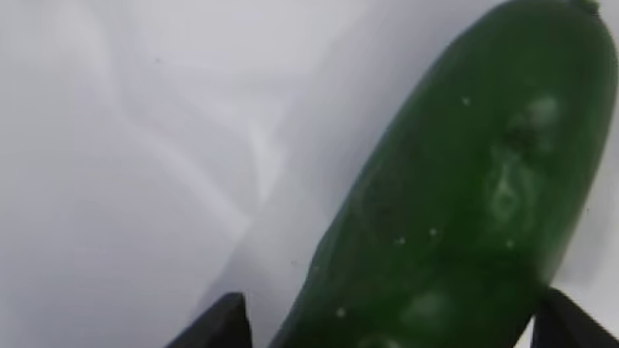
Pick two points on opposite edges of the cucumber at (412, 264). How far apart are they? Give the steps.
True size ≈ 3.8 cm
Endpoints: (332, 223), (527, 324)
Size in pixels = √((527 - 332)² + (324 - 223)²) = 220 px
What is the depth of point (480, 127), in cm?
8.9
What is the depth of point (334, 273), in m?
0.10
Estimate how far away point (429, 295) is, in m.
0.10
